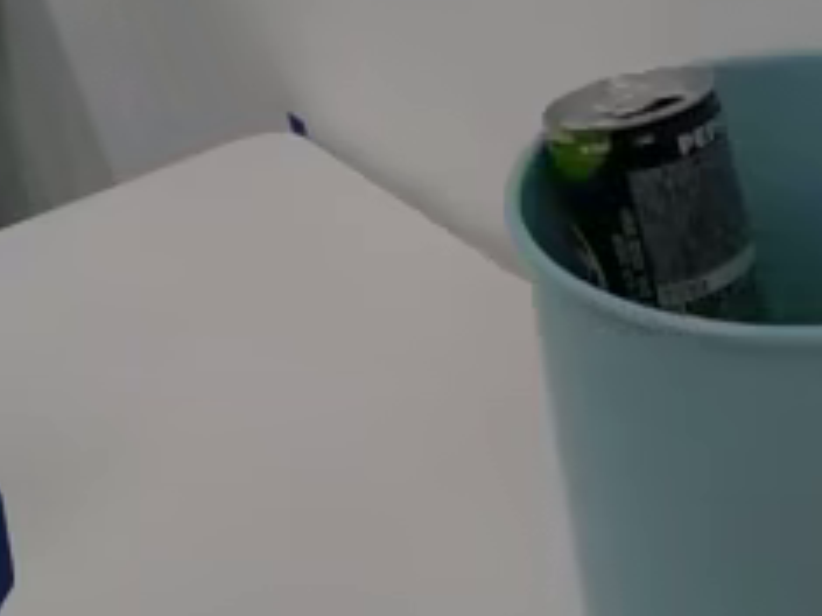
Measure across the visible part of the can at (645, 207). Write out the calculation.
Physical size ≈ 5.0 cm
Edges: (570, 226), (736, 185)
Size in the image = sqrt((736 - 570)^2 + (226 - 185)^2) = 171 px
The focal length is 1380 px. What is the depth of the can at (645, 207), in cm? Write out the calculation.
Distance from the camera = focal length * physical size / size in the image = 1380 * 5.0 / 171 = 40.4 cm
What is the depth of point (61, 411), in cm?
71.0
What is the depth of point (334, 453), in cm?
65.3
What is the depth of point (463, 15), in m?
0.759
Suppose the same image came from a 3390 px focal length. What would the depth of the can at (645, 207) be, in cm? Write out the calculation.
Distance from the camera = focal length * physical size / size in the image = 3390 * 5.0 / 171 = 99.1 cm
